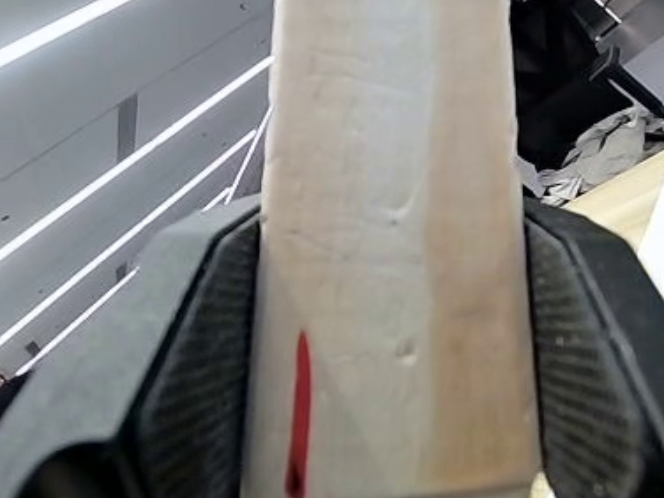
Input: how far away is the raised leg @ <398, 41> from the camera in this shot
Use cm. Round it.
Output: 8 cm
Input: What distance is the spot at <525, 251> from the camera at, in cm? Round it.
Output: 7 cm
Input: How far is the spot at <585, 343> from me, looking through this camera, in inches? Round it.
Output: 2 in
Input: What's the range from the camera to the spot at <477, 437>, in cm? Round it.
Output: 7 cm
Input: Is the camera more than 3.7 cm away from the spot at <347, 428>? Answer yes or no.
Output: yes
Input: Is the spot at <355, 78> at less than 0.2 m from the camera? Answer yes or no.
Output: yes
